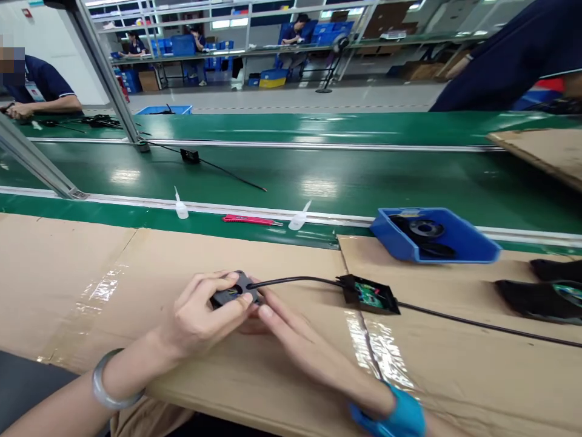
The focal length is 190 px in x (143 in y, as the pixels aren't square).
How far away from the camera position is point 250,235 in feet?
1.358

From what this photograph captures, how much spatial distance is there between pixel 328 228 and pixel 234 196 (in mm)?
313

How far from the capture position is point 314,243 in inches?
17.50

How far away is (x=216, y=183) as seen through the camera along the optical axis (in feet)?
2.042

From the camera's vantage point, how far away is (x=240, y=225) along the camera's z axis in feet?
1.384

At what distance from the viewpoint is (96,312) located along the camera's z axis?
215 millimetres

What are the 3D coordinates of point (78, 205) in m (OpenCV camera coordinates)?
(-0.540, -0.048, 0.341)

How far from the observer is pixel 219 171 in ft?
1.993

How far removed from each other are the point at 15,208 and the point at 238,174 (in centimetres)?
66.9

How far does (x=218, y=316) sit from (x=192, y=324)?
0.027 m

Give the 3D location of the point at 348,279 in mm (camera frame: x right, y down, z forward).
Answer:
(79, 123, 359)

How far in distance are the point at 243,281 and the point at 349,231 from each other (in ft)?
1.001

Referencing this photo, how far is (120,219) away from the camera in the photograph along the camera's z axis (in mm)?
353

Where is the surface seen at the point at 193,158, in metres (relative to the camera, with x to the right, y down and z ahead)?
(-0.303, -0.271, 0.579)

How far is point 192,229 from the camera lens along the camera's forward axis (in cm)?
38.3

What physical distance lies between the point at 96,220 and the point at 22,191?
13.54 inches

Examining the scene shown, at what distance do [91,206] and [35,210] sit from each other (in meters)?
0.157

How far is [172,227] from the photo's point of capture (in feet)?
1.230
